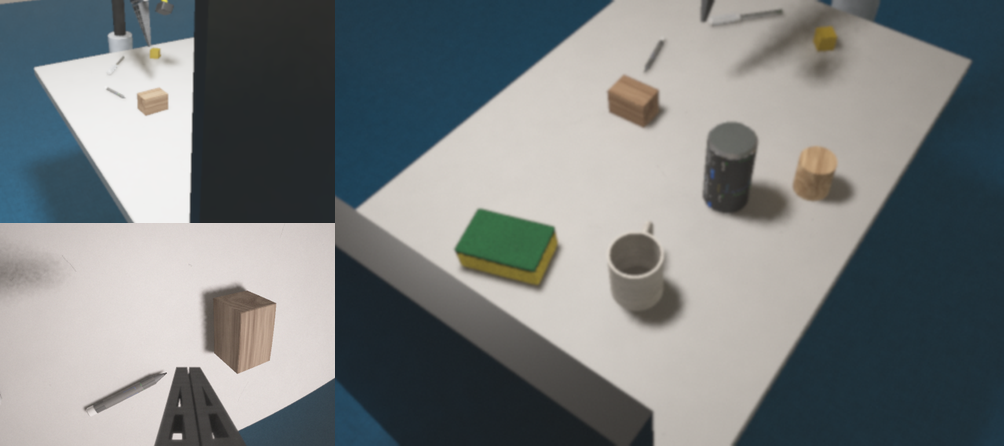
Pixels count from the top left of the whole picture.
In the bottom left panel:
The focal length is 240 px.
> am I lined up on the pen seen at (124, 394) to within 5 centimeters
No
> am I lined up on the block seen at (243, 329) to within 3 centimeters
No
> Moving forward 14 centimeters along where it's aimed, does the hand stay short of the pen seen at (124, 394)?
No
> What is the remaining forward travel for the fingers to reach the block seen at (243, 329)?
Something like 10.5 centimeters.
